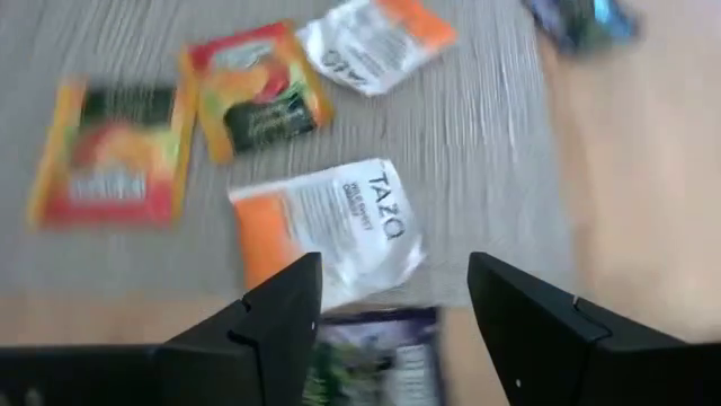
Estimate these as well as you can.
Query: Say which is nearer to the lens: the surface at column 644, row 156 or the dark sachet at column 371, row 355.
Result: The dark sachet at column 371, row 355.
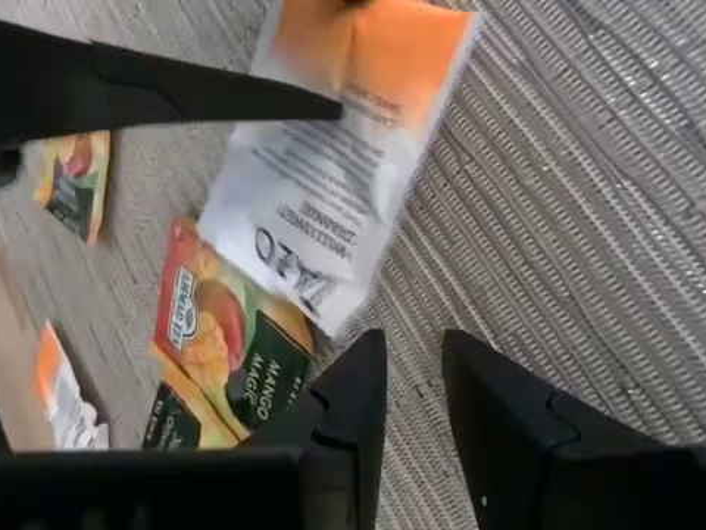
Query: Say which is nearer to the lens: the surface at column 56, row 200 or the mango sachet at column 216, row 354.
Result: The mango sachet at column 216, row 354.
